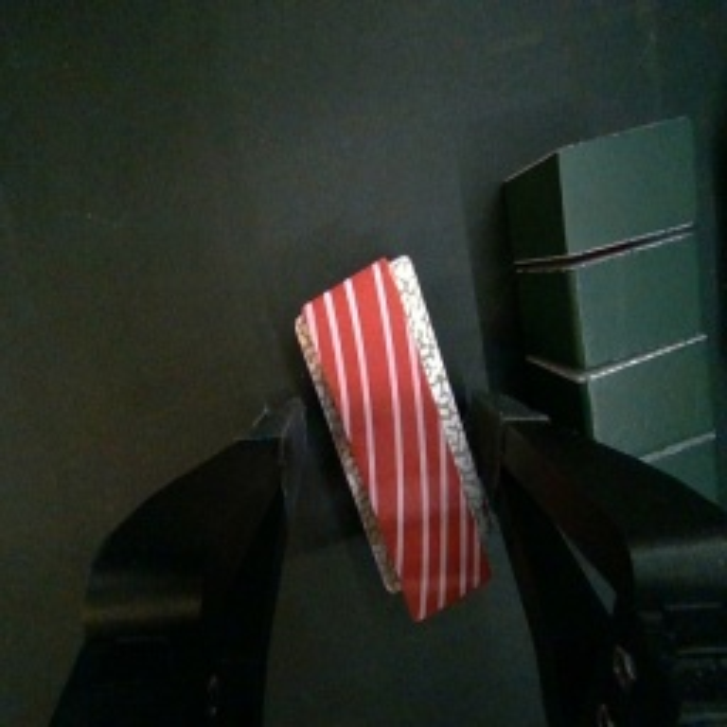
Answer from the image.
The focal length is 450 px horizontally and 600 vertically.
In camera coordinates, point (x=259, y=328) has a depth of 6 in.
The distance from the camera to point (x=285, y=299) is 6 in.
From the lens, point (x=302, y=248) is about 6 in away.
